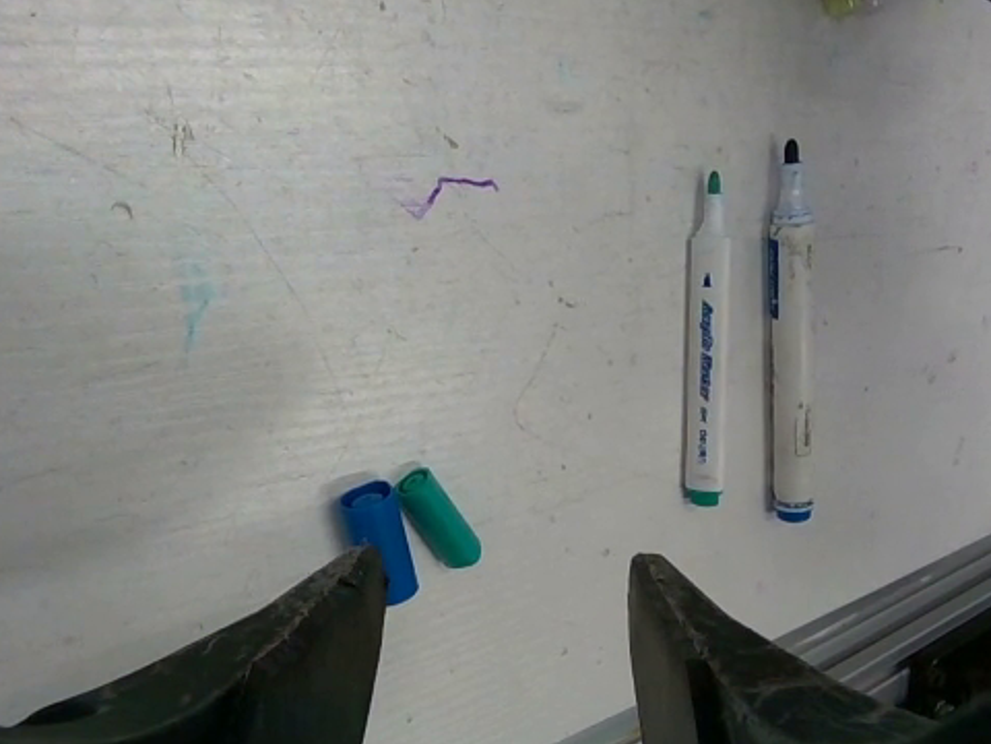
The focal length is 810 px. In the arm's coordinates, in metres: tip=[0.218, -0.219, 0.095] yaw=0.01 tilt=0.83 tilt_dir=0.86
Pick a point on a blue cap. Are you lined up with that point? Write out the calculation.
Blue cap: at (370, 507)
Where the gripper would land if lowered vertically: (328, 468)
Offset right in the picture ≈ 0.006 m
Offset up in the picture ≈ -0.009 m
Picture right, in the arm's axes = (cos(yaw), sin(yaw)) = (cos(0.01), sin(0.01)) = (1.000, 0.010)
Picture up, in the arm's axes = (-sin(yaw), cos(yaw)) = (-0.010, 1.000)
Move = offset right · picture right + offset up · picture up = 0.006 · (1.000, 0.010) + (-0.009) · (-0.010, 1.000) = (0.006, -0.009) m
Goal = tip + move = (0.218, -0.219) + (0.006, -0.009) = (0.224, -0.228) m
Length of the move = √(0.006² + (-0.009)²) = 0.011 m
Lined up (within 0.02 m)? 0.011 < 0.02, so yes
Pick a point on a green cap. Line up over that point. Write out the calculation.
Green cap: at (426, 501)
Where the gripper would land if lowered vertically: (328, 468)
Offset right in the picture ≈ 0.024 m
Offset up in the picture ≈ -0.011 m
Picture right, in the arm's axes = (cos(yaw), sin(yaw)) = (cos(0.01), sin(0.01)) = (1.000, 0.010)
Picture up, in the arm's axes = (-sin(yaw), cos(yaw)) = (-0.010, 1.000)
Move = offset right · picture right + offset up · picture up = 0.024 · (1.000, 0.010) + (-0.011) · (-0.010, 1.000) = (0.024, -0.011) m
Goal = tip + move = (0.218, -0.219) + (0.024, -0.011) = (0.242, -0.230) m
Length of the move = √(0.024² + (-0.011)²) = 0.026 m
Lined up already (within 0.02 m)? 0.026 ≥ 0.02, so no
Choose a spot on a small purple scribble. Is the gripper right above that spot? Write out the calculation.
Small purple scribble: at (475, 182)
Where the gripper would land if lowered vertically: (328, 468)
Offset right in the picture ≈ 0.046 m
Offset up in the picture ≈ 0.072 m
Picture right, in the arm's axes = (cos(yaw), sin(yaw)) = (cos(0.01), sin(0.01)) = (1.000, 0.010)
Picture up, in the arm's axes = (-sin(yaw), cos(yaw)) = (-0.010, 1.000)
Move = offset right · picture right + offset up · picture up = 0.046 · (1.000, 0.010) + 0.072 · (-0.010, 1.000) = (0.045, 0.072) m
Goal = tip + move = (0.218, -0.219) + (0.045, 0.072) = (0.263, -0.147) m
Length of the move = √(0.045² + 0.072²) = 0.085 m
Lined up (within 0.02 m)? 0.085 ≥ 0.02, so no
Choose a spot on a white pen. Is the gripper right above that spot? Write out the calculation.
White pen: at (791, 218)
Where the gripper would land if lowered vertically: (328, 468)
Offset right in the picture ≈ 0.161 m
Offset up in the picture ≈ 0.063 m
Picture right, in the arm's axes = (cos(yaw), sin(yaw)) = (cos(0.01), sin(0.01)) = (1.000, 0.010)
Picture up, in the arm's axes = (-sin(yaw), cos(yaw)) = (-0.010, 1.000)
Move = offset right · picture right + offset up · picture up = 0.161 · (1.000, 0.010) + 0.063 · (-0.010, 1.000) = (0.160, 0.065) m
Goal = tip + move = (0.218, -0.219) + (0.160, 0.065) = (0.378, -0.154) m
Length of the move = √(0.160² + 0.065²) = 0.173 m
Lined up (within 0.02 m)? 0.173 ≥ 0.02, so no
